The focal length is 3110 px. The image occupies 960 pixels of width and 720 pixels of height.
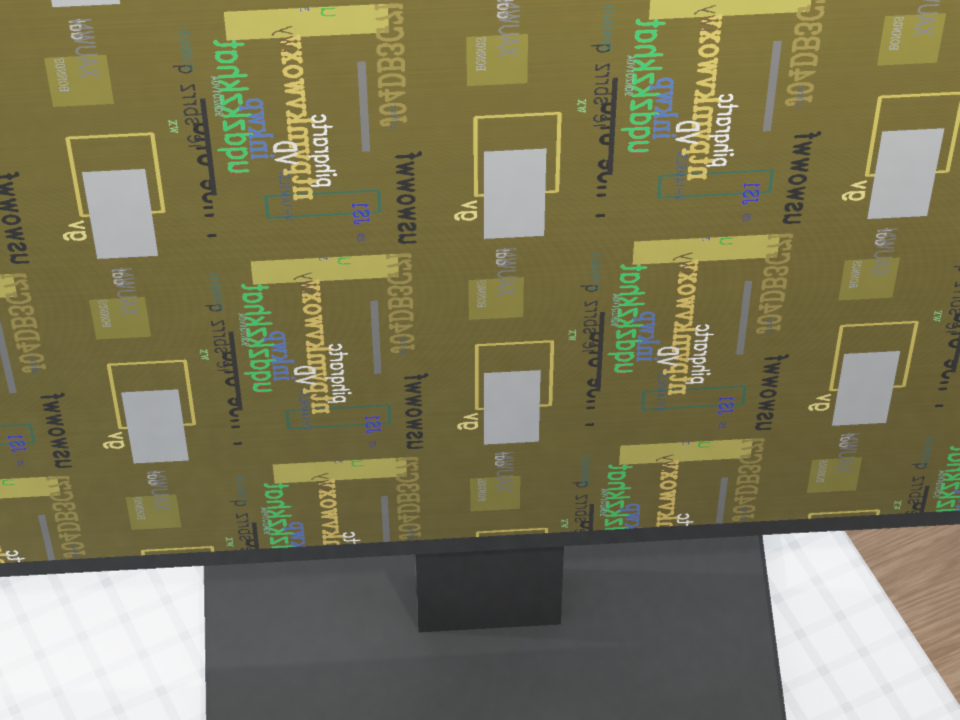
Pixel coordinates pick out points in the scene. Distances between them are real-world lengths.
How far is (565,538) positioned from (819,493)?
93 millimetres

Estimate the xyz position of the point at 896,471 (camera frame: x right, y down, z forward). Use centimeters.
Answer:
(14.8, 4.0, 110.4)

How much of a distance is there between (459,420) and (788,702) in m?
0.216

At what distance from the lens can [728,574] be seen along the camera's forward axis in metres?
1.215

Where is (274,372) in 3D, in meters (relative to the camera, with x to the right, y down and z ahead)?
(-0.068, 0.004, 1.027)

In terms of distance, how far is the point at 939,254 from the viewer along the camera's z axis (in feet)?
3.262

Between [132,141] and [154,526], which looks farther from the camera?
[154,526]

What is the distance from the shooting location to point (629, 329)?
101.9cm

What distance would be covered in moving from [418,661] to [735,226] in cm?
28.9

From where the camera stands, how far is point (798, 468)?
1098mm

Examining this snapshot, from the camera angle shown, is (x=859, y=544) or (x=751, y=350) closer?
(x=751, y=350)

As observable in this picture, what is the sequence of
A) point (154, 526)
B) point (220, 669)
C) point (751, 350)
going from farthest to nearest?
point (220, 669)
point (154, 526)
point (751, 350)

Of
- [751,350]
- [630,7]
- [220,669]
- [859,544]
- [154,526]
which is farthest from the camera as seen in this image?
[859,544]

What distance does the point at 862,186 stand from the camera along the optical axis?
961 mm

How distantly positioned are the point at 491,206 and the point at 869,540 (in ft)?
3.370

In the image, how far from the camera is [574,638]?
1.199 metres

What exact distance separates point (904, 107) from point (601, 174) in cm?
9.3

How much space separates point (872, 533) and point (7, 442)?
0.986 m

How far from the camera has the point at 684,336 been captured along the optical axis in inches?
40.32

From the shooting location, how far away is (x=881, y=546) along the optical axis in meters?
1.942

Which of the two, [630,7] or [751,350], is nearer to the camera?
[630,7]

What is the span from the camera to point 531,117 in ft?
3.026

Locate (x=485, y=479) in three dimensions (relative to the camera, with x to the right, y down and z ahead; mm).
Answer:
(2, 42, 1091)
